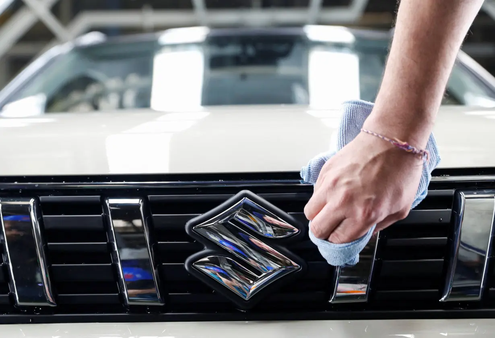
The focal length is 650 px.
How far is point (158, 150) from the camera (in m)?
0.724
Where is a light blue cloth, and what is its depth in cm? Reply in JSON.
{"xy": [316, 164], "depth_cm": 65.3}
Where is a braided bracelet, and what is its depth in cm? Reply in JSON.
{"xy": [401, 145], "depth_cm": 57.8}
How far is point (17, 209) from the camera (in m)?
0.745
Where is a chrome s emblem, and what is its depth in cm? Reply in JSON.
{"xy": [244, 249], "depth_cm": 74.1}
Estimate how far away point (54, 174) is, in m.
0.741
